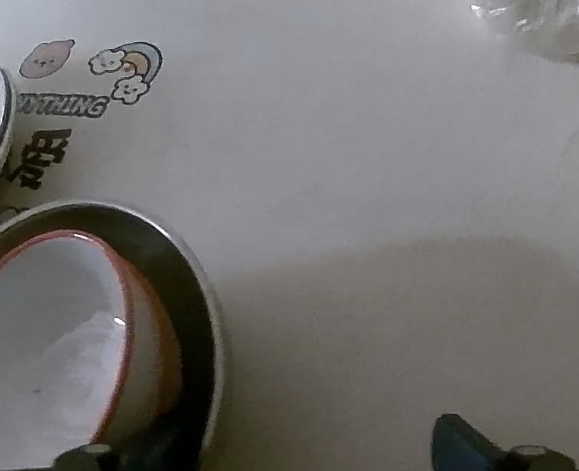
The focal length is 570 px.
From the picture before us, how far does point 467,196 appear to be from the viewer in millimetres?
222

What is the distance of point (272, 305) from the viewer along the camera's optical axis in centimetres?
21.6

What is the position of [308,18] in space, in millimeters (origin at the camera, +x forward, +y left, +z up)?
(295, -9, 119)

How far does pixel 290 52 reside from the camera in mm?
284

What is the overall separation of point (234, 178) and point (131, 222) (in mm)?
78

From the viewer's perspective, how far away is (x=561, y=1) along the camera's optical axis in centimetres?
21.8

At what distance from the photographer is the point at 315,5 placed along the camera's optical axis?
11.81 inches

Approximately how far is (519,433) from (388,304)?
0.068 metres

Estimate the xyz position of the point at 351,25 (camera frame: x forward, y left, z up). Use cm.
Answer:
(28.6, -3.2, 11.2)

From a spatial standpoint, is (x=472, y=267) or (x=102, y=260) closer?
(x=102, y=260)

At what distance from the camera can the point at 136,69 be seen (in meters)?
0.306

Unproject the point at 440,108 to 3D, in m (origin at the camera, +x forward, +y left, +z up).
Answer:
(0.247, -0.068, 0.059)

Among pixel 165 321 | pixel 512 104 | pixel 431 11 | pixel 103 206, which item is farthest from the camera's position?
pixel 431 11

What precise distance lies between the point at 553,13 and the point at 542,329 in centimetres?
14.4

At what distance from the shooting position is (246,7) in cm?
31.2

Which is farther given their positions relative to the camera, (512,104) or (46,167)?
(46,167)

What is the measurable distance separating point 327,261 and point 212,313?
72mm

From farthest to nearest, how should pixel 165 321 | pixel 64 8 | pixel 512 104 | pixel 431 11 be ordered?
pixel 64 8 > pixel 431 11 > pixel 512 104 > pixel 165 321

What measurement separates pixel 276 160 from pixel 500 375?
13.2 cm

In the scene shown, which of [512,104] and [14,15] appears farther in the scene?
[14,15]

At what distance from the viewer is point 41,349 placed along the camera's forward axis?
0.618ft

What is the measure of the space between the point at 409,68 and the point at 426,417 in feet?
0.539

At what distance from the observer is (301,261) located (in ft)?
0.734
